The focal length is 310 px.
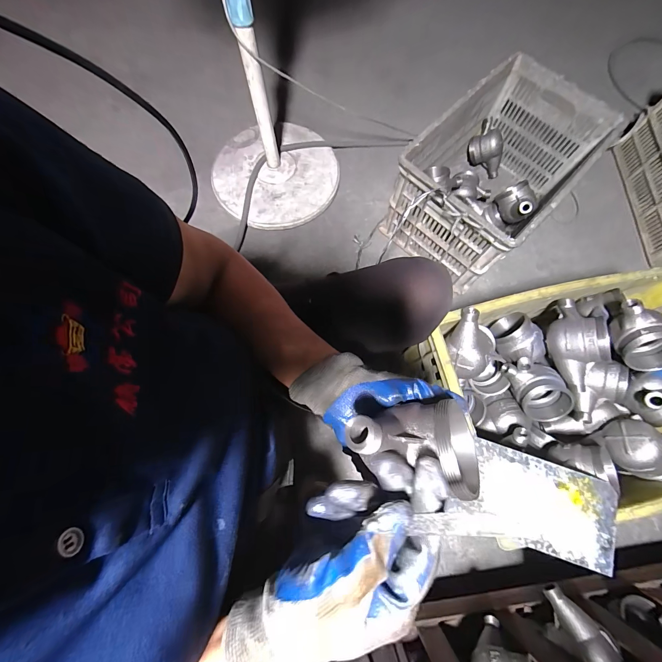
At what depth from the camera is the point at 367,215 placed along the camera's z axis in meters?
0.919

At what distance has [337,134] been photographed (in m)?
0.998

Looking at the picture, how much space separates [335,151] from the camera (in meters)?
0.980

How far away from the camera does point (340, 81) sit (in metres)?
1.196

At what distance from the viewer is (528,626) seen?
19.93 inches

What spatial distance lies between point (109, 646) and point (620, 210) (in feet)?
4.469

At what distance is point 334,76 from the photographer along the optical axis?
119.6cm

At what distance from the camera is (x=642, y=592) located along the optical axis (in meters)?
0.536

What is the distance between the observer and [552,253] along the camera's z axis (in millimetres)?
864

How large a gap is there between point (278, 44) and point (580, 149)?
1.053 m

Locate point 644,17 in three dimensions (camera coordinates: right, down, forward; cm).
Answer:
(134.8, -134.4, 132.0)

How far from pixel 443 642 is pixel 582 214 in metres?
1.165

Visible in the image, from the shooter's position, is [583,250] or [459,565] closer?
[459,565]

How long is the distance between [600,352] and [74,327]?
2.166ft

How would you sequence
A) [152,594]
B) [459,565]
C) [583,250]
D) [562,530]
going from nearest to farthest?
[152,594] < [562,530] < [459,565] < [583,250]

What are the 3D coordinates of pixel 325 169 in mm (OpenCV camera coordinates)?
(-17, -483, 918)

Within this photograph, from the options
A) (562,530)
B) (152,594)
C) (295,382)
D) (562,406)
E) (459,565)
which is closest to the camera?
(152,594)

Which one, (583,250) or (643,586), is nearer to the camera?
(643,586)

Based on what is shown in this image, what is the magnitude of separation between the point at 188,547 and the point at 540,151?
44.62 inches

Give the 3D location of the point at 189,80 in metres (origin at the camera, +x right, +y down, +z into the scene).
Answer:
(-0.536, -0.943, 1.160)

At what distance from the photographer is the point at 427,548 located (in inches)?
7.46

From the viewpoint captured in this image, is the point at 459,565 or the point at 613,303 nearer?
the point at 613,303

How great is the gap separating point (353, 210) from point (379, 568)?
897 millimetres
